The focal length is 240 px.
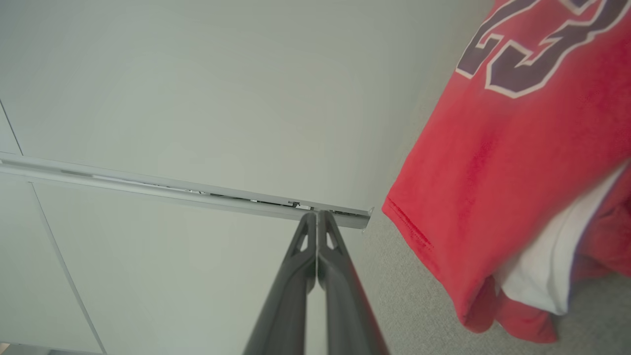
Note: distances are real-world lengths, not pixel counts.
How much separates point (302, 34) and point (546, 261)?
23.56 inches

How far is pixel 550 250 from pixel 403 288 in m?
0.201

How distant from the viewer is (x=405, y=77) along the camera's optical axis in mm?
584

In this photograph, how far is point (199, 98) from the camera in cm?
60.8

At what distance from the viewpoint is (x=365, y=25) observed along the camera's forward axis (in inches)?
20.88

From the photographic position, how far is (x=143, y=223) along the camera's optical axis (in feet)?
2.594

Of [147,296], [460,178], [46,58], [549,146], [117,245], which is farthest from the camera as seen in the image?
[147,296]

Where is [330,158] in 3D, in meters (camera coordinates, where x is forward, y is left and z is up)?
(0.689, -0.047, 0.105)

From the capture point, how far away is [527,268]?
0.112 metres

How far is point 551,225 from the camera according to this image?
0.330 feet

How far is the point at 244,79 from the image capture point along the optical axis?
1.921 ft

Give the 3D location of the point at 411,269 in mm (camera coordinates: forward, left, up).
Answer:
(275, -112, -85)

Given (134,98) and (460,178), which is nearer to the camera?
(460,178)

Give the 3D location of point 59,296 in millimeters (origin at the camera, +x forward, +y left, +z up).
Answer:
(979, 1079, -432)

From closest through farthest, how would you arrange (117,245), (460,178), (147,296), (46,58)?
(460,178) → (46,58) → (117,245) → (147,296)

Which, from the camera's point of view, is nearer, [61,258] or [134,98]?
[134,98]

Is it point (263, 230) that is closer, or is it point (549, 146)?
point (549, 146)

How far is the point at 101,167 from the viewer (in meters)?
0.700

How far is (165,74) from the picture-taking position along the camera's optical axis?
58.0 cm

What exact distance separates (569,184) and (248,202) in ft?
2.439

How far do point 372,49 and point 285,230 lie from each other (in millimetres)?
568

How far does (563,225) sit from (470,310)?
68mm

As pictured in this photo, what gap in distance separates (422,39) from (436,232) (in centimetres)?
55.1
